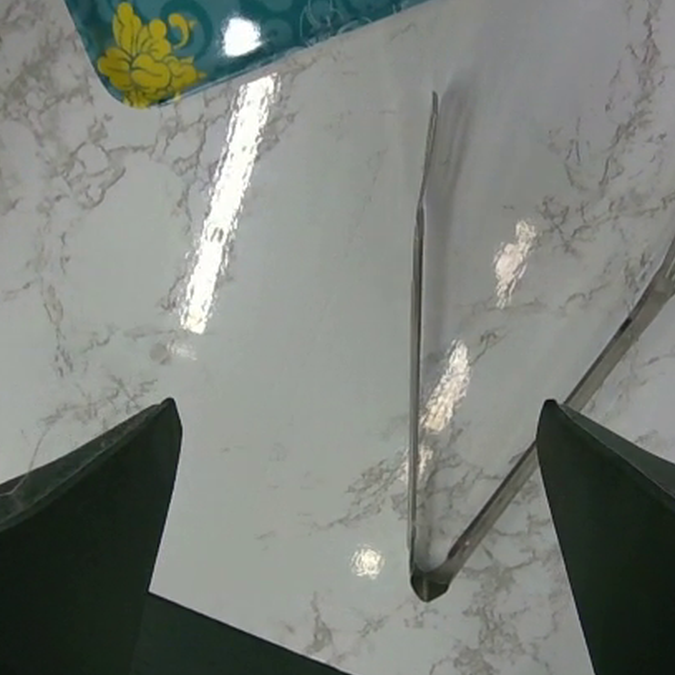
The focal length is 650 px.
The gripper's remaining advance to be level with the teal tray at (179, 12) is 22.7 centimetres.
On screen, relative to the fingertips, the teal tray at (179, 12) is higher.
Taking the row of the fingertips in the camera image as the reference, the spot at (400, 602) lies below it.
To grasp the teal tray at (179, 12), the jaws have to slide left.
